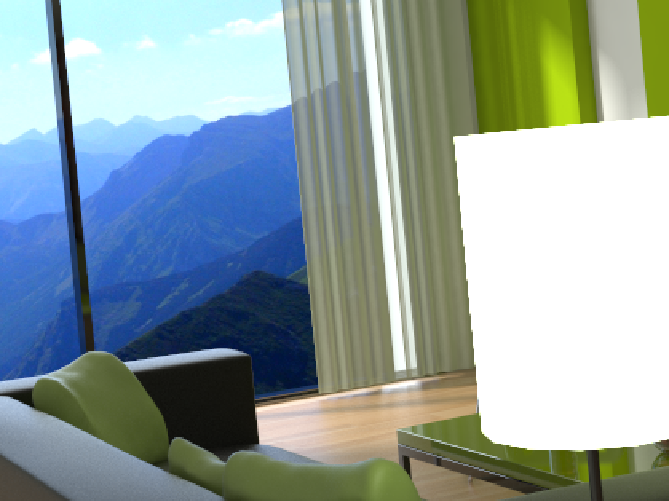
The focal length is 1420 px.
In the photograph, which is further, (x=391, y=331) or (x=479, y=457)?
(x=391, y=331)

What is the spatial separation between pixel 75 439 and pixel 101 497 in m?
0.59

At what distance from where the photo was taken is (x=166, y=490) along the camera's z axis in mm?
2686

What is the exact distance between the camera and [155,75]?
12875 millimetres

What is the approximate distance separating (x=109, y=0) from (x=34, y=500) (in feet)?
33.7

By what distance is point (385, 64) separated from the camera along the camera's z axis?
7.16m

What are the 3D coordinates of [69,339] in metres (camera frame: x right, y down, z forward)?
(-2.41, 0.80, 12.85)

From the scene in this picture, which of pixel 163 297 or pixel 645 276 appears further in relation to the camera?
pixel 163 297

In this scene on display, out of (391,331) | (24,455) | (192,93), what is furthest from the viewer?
(192,93)

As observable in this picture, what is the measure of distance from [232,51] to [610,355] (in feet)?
37.4

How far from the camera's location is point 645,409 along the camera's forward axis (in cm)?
176

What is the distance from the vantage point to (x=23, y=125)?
12635 mm

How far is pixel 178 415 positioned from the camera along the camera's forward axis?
172 inches

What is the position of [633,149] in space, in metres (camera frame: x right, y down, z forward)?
(0.36, -0.12, 1.74)

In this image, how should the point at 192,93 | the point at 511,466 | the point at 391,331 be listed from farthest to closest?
the point at 192,93 > the point at 391,331 > the point at 511,466

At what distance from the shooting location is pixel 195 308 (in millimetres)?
13051

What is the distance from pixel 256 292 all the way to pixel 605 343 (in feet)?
37.4

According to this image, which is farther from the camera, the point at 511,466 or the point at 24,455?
the point at 511,466

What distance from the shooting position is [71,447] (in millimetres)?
3196

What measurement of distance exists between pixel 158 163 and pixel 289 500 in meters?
10.6

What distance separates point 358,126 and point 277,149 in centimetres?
594

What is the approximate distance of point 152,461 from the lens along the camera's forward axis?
412 cm

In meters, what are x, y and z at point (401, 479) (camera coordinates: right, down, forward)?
(0.11, 0.38, 2.37)
